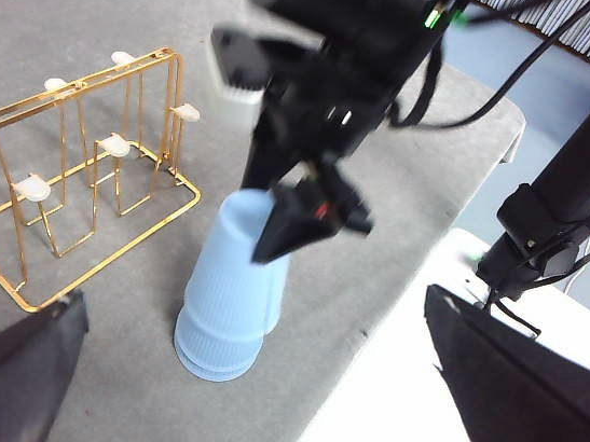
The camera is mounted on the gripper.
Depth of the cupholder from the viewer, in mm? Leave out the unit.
585
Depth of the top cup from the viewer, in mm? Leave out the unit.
345
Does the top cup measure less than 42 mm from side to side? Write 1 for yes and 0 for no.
0
